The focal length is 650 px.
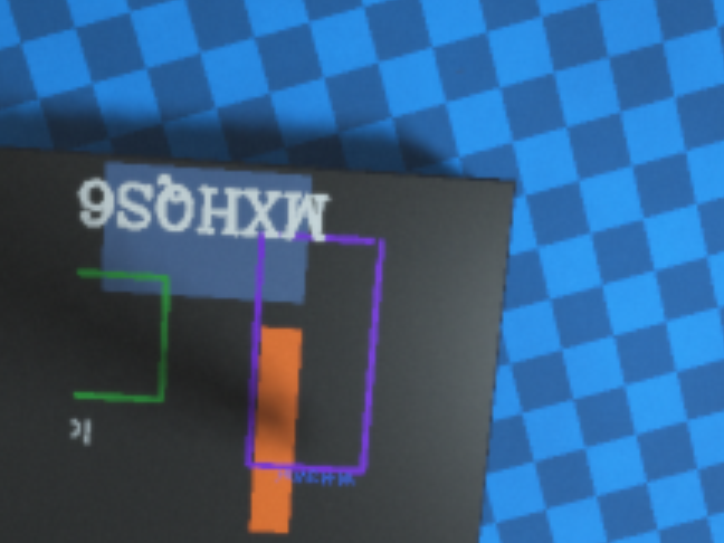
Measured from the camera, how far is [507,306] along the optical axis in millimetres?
178

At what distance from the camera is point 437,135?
6.64 inches

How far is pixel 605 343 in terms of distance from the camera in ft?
0.60

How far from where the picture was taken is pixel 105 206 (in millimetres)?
133

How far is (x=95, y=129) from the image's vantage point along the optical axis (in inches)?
6.23

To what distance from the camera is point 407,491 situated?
150 mm

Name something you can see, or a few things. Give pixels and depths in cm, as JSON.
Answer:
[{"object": "box", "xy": [206, 373], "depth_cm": 14.1}]
